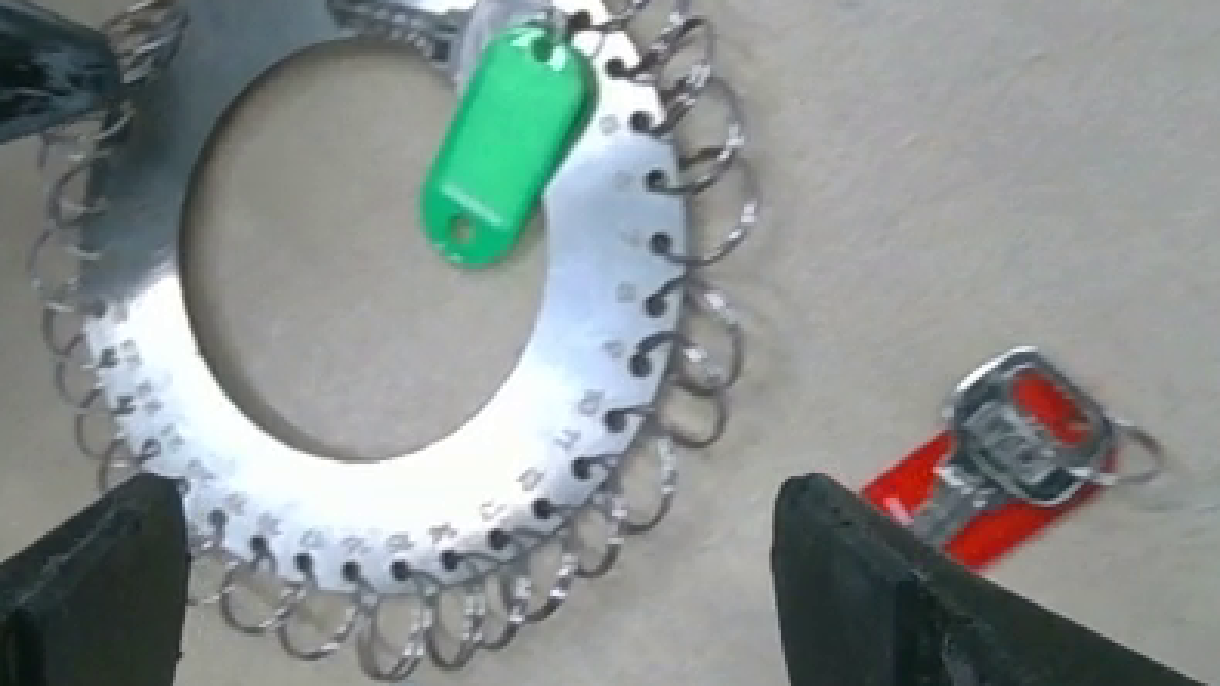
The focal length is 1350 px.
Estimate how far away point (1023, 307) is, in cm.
22.4
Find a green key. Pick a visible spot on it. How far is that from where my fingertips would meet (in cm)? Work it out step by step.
Where the fingertips would meet: pixel (479, 502), depth: about 15.0 cm
Green key: pixel (520, 118), depth: about 25.1 cm
Ahead = object depth - fingertip depth = 25.1 - 15.0 = 10.1 cm
Right of the fingertips: about 0.6 cm
Down from the fingertips: about -6.1 cm
Distance = sqrt(ahead^2 + right^2 + down^2) = sqrt(10.1^2 + 0.6^2 + (-6.1)^2) = 11.8 cm
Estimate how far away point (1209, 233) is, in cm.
21.2
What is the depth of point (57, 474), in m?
0.32
